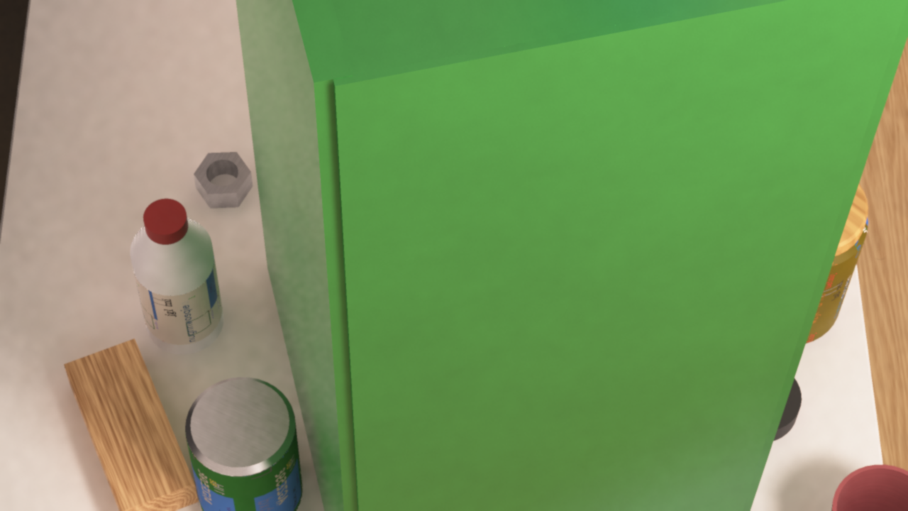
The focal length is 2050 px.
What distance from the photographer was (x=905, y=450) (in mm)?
2332

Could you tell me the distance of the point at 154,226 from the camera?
141.4cm

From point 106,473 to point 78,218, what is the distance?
238 millimetres

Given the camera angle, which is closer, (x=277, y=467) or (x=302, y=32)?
(x=302, y=32)

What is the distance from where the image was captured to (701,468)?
1319mm

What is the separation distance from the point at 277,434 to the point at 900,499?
427mm

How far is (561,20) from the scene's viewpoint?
0.897 metres

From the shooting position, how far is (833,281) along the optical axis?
146.0cm

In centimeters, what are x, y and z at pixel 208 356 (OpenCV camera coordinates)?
(-18.3, 7.5, 152.6)

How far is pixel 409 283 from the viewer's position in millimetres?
1031

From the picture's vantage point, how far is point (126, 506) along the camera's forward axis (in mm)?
1428

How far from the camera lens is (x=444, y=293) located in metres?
1.048

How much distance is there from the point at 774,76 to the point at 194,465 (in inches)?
23.07

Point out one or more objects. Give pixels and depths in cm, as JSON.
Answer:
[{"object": "nut", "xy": [219, 167], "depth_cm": 160.3}, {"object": "block", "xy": [130, 430], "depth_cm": 145.8}]

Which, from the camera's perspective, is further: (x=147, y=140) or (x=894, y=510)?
(x=147, y=140)

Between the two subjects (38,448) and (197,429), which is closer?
(197,429)

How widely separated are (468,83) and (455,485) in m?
0.410

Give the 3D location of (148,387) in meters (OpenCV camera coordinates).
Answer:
(-0.220, 0.095, 1.477)
